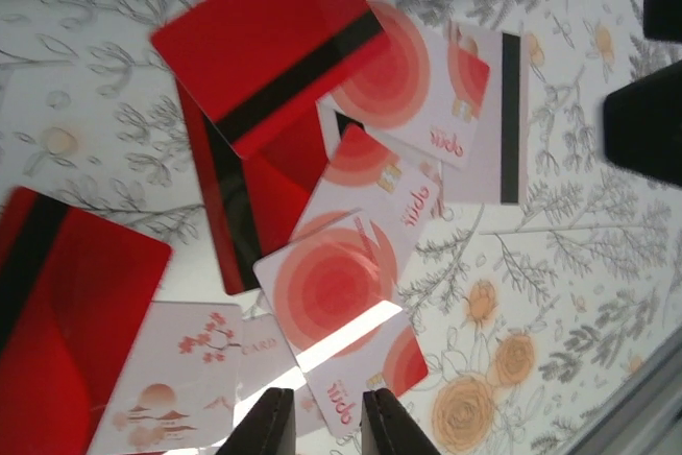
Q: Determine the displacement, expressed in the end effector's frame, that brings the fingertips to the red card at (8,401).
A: Go 0.104 meters left, 0.034 meters down and 0.037 meters forward.
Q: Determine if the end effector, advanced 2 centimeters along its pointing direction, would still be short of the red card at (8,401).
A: yes
